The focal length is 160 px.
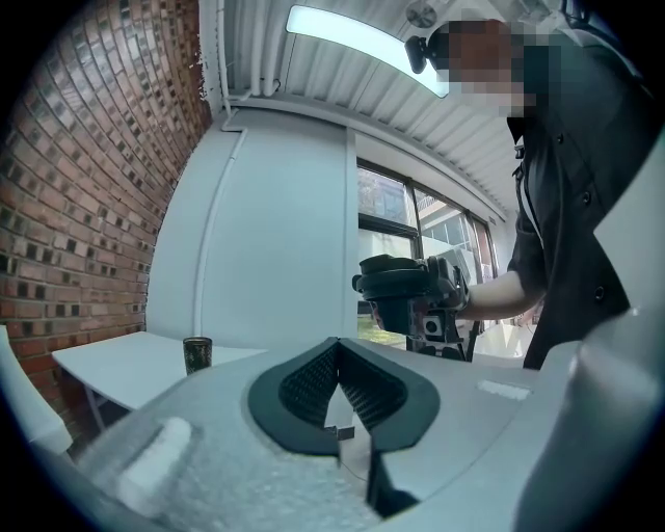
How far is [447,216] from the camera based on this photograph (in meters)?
2.159

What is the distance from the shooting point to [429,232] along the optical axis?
6.236 feet

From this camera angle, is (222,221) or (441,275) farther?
(222,221)

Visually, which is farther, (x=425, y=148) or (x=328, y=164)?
(x=425, y=148)

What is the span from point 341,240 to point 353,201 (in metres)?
0.348

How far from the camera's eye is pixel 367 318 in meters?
1.344

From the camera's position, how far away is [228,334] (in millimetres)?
747

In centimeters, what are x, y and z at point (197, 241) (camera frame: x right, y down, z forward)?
(-82.8, -13.1, 77.1)

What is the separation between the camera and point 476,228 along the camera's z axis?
7.975 feet

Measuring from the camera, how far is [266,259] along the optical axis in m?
0.898

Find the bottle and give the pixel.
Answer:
[196,354]

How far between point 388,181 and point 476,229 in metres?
2.208

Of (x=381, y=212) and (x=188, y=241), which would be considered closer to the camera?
(x=188, y=241)

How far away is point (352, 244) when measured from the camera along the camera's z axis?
108.5 cm

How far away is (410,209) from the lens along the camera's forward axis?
71.00 inches

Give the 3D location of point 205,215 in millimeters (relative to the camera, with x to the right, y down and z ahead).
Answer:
(-820, -302, 808)

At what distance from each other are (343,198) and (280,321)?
963 millimetres

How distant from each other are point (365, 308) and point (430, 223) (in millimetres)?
1534
